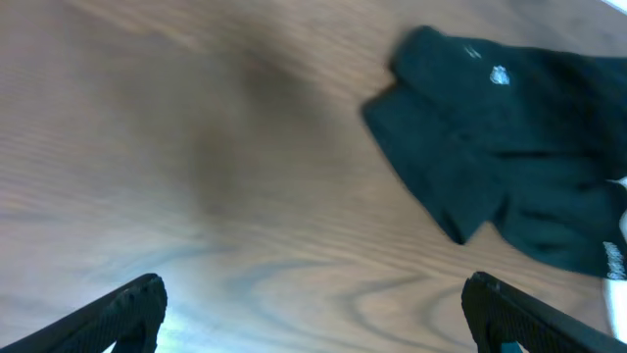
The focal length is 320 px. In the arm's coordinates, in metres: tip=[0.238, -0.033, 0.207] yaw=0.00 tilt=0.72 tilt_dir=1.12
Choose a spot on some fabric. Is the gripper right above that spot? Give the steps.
Fabric: at (497, 123)
Going straight down, the gripper lands at: (231, 251)
Gap right in the image: about 0.336 m
Gap up in the image: about 0.165 m
Image right, in the arm's axes = (cos(yaw), sin(yaw)) = (cos(0.00), sin(0.00)) = (1.000, 0.000)
Image up, in the arm's axes = (-sin(yaw), cos(yaw)) = (0.000, 1.000)
Move = gap right * image right + gap up * image up = 0.336 * (1.000, 0.000) + 0.165 * (0.000, 1.000) = (0.336, 0.165) m
Goal = tip + move = (0.238, -0.033) + (0.336, 0.165) = (0.574, 0.132) m
Distance to move = sqrt(0.336^2 + 0.165^2) = 0.374 m
Lined up (within 0.02 m)? 0.374 >= 0.02, so no
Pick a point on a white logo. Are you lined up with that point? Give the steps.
White logo: at (500, 77)
Going straight down, the gripper lands at: (231, 251)
Gap right in the image: about 0.335 m
Gap up in the image: about 0.224 m
Image right, in the arm's axes = (cos(yaw), sin(yaw)) = (cos(0.00), sin(0.00)) = (1.000, 0.000)
Image up, in the arm's axes = (-sin(yaw), cos(yaw)) = (0.000, 1.000)
Move = gap right * image right + gap up * image up = 0.335 * (1.000, 0.000) + 0.224 * (0.000, 1.000) = (0.335, 0.224) m
Goal = tip + move = (0.238, -0.033) + (0.335, 0.224) = (0.573, 0.191) m
Distance to move = sqrt(0.335^2 + 0.224^2) = 0.403 m
Lined up (within 0.02 m)? 0.403 >= 0.02, so no
